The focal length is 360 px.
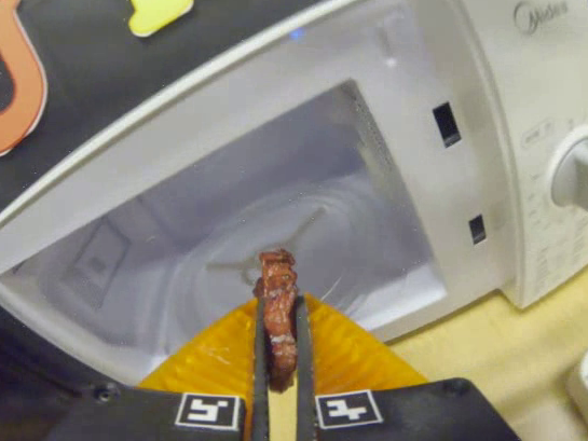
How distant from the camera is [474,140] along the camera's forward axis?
0.14 meters

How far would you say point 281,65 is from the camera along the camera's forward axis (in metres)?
0.12

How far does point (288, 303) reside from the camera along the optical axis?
0.444 feet

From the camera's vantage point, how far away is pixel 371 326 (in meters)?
0.23

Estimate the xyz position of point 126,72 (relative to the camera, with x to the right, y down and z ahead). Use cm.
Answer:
(-27.1, -26.2, 46.5)

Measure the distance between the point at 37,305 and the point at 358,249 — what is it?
0.840ft

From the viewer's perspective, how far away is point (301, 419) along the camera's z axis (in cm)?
7.1

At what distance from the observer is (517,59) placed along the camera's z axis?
92mm

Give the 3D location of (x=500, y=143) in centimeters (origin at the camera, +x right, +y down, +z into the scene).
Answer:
(8.5, -3.1, 12.2)

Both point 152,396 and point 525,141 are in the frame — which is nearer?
point 152,396

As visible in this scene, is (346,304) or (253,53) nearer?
(253,53)

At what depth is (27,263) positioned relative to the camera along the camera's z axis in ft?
0.67

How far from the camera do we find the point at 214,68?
117 mm

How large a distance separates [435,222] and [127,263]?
0.32 metres

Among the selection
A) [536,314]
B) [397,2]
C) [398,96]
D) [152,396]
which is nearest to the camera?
[152,396]

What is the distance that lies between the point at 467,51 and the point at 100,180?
0.16 m

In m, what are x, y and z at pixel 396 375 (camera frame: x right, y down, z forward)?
(0.030, 0.052, 0.089)

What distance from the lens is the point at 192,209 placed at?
43.3 cm

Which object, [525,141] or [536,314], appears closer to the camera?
[525,141]

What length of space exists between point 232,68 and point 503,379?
0.25 meters

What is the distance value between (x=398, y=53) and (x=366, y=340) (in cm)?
11.7

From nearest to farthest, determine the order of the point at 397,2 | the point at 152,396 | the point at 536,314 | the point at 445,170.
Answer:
1. the point at 152,396
2. the point at 397,2
3. the point at 445,170
4. the point at 536,314

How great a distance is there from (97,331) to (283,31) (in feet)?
0.89
